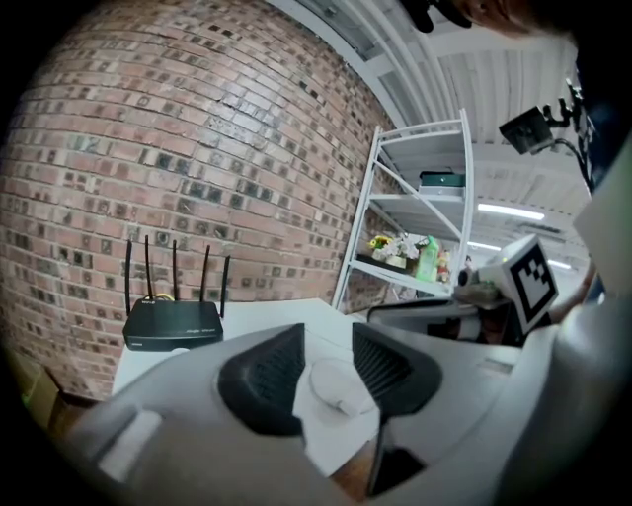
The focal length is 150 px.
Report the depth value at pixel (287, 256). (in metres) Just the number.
0.657
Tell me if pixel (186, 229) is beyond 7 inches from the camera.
yes
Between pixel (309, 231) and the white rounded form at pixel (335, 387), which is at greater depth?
pixel (309, 231)
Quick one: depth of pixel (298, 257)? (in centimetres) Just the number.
69.6
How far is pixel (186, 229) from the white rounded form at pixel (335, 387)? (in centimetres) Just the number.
62.0
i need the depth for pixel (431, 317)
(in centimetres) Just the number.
9.7
